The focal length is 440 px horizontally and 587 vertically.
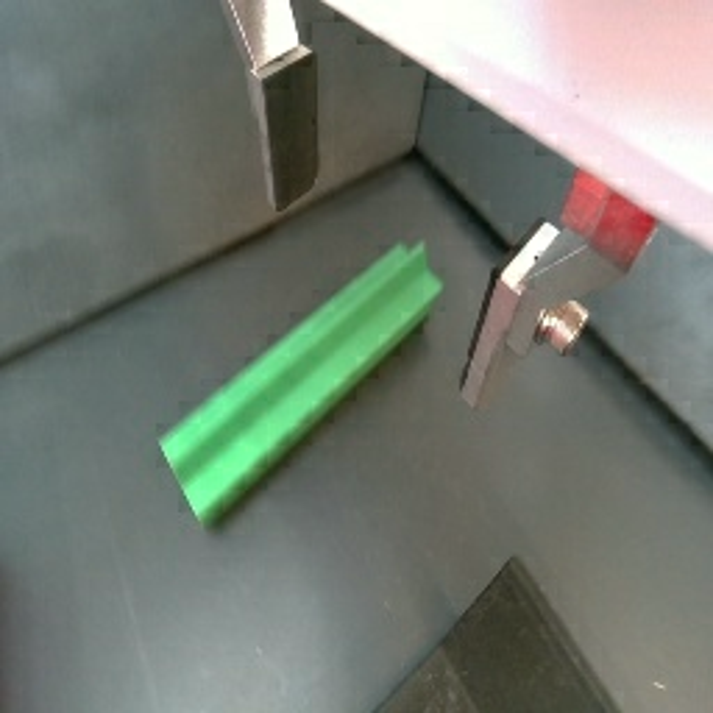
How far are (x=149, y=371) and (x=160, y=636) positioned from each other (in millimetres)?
105

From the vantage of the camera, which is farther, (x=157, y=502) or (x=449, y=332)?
(x=449, y=332)

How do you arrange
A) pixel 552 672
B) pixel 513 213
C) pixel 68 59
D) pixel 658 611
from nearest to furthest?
pixel 552 672 → pixel 658 611 → pixel 68 59 → pixel 513 213

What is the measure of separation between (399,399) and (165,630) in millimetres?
133

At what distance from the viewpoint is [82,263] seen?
0.792 ft

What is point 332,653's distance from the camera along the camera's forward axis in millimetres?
174

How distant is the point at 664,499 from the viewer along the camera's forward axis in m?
0.204

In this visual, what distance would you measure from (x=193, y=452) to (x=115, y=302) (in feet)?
0.371

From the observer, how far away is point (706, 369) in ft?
0.685

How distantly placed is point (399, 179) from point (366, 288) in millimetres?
114

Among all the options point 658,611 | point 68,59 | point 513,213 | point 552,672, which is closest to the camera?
point 552,672

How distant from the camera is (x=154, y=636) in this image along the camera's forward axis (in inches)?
6.92

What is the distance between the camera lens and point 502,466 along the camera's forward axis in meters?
0.212

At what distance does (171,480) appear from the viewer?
20.7cm

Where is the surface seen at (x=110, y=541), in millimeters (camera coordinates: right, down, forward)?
(-106, 61, 193)

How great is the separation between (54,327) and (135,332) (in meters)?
0.042

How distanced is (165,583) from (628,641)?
7.58 inches

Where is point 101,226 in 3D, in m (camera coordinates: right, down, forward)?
(-0.139, -0.056, 0.243)

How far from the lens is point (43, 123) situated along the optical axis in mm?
229

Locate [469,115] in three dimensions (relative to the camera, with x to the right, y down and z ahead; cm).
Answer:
(8.3, -12.6, 29.7)

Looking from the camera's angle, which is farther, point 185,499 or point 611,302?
point 611,302

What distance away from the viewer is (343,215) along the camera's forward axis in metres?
0.297

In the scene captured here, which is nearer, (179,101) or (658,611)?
(658,611)
